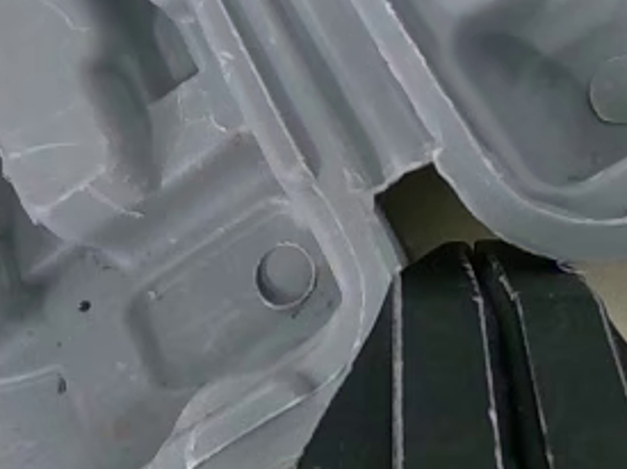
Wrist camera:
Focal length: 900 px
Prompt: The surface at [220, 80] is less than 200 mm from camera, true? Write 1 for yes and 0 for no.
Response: 1

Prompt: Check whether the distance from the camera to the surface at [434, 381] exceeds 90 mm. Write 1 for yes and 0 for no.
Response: 0

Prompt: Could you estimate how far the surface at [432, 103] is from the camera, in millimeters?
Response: The depth is 94 mm.

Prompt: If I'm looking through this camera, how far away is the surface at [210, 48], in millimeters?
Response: About 114 mm.

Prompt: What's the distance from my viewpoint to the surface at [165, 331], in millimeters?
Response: Its depth is about 114 mm.

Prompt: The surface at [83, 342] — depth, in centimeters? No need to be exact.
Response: It's roughly 12 cm from the lens.

